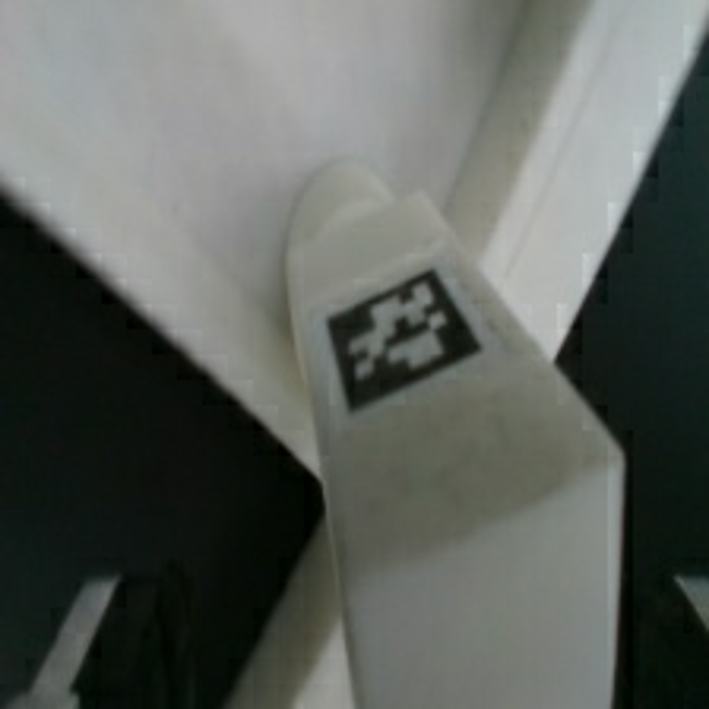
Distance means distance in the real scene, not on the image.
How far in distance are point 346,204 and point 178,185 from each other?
0.137 feet

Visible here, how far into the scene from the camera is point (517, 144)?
0.397 ft

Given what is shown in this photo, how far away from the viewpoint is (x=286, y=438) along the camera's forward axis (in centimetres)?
12.2

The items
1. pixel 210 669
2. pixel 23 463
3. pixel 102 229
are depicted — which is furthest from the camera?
pixel 210 669

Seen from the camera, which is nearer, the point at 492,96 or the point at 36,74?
the point at 36,74

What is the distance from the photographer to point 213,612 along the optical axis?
0.157m

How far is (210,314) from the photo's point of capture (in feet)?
0.394

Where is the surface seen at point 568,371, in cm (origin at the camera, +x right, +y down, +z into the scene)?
(7.0, 0.4, 16.9)

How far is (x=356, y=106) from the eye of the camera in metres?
0.131

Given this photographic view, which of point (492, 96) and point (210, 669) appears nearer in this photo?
point (492, 96)

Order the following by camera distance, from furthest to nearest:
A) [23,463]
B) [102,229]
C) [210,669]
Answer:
[210,669] > [23,463] > [102,229]

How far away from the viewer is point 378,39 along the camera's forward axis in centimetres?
12.8

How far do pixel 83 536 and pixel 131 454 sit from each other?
0.020 m

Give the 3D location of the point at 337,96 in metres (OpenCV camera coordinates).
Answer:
(-0.006, -0.037, 0.129)

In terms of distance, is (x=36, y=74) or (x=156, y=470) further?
(x=156, y=470)

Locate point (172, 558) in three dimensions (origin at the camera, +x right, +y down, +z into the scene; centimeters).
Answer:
(-5.6, 3.5, 14.9)

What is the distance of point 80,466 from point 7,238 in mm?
38

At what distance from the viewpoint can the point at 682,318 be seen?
0.581ft

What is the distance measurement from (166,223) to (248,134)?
24 mm

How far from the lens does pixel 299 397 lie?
0.124 m

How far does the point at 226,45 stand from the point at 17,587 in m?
0.103

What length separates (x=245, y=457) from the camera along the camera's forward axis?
0.148 m
